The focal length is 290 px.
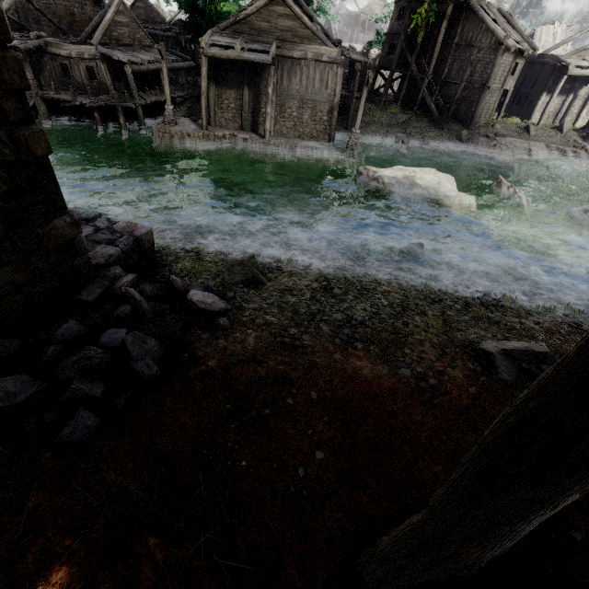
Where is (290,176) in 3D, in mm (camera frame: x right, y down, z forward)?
(-281, -8012, 19953)

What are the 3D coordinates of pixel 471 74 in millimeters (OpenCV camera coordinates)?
(16646, -20711, 27672)

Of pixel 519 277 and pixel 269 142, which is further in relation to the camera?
pixel 269 142

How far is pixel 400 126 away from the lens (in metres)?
29.5

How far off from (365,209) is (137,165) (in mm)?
14964

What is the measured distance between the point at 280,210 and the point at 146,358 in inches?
472

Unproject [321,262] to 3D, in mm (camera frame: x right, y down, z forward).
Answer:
(916, -1071, 9938)

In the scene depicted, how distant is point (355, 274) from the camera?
30.5ft

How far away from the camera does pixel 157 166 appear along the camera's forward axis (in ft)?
64.0

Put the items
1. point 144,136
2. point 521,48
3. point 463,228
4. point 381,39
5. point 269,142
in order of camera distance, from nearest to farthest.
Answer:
point 463,228 < point 269,142 < point 144,136 < point 521,48 < point 381,39

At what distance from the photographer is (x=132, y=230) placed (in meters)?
7.32

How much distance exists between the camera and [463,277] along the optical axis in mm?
10180

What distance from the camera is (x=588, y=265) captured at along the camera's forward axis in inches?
533

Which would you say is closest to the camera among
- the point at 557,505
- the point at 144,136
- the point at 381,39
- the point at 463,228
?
the point at 557,505

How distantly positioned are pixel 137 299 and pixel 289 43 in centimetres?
2368

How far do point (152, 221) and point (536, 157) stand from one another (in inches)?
1271

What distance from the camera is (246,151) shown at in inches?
886

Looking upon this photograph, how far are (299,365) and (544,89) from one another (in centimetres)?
4200

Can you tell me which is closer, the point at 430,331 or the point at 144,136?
the point at 430,331

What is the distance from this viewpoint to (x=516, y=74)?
2856cm

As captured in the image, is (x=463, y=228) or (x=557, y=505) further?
(x=463, y=228)

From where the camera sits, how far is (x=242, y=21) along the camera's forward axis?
65.9 ft

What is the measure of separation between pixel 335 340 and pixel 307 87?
76.5ft
